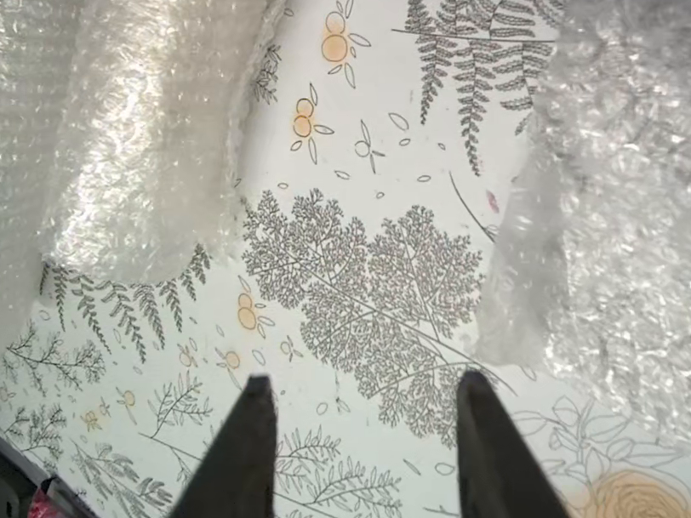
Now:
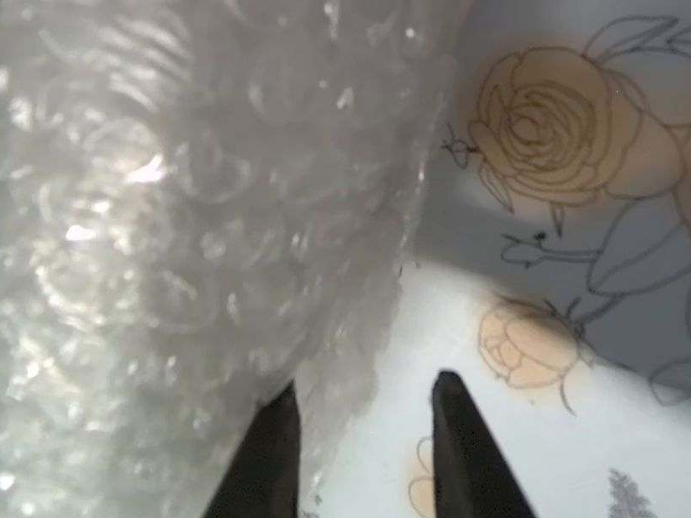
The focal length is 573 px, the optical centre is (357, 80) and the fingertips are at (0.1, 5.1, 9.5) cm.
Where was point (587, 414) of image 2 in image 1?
out of view
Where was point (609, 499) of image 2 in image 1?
[407, 6]
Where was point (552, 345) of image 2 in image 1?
out of view
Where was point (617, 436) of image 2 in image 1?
out of view
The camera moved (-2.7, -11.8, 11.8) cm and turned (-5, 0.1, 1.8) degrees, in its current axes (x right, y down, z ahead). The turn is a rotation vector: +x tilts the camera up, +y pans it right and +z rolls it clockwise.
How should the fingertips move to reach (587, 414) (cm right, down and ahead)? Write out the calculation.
Same point in image 1: out of view, so can't triangulate
Depth by eye ≈ 10.3 cm
Right of the camera ≈ 4.1 cm
Down from the camera ≈ 5.6 cm
From the fingertips = (right, down, depth) − fingertips = (4.1, 5.6, 10.3) − (0.1, 5.1, 9.5) = (4.0, 0.5, 0.8) cm
Between the fingers? maybe
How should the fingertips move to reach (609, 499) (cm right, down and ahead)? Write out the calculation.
Same point in image 1: (407, 6)
Lens distortion: small
Corrected for the turn = (407, 6) rotated by (5, -0.1, -1.8) degrees = (404, -47)
Parallax in y = -47 − 499 = -546 px
Pixels from centre = -47 − 80 = -127 px
Depth = (focal length × move down − pixels from centre × move ahead) ÷ parallax = (573 × (-11.8) − (-127) × 11.8) ÷ (-546) = (-6761.4 − (-1498.6)) ÷ (-546) = -5262.8 ÷ (-546) = 9.6 cm
Right of the camera ≈ 4.2 cm
Down from the camera ≈ 6.6 cm
From the fingertips = (right, down, depth) − fingertips = (4.2, 6.6, 9.6) − (0.1, 5.1, 9.5) = (4.1, 1.5, 0.1) cm
Between the fingers? maybe
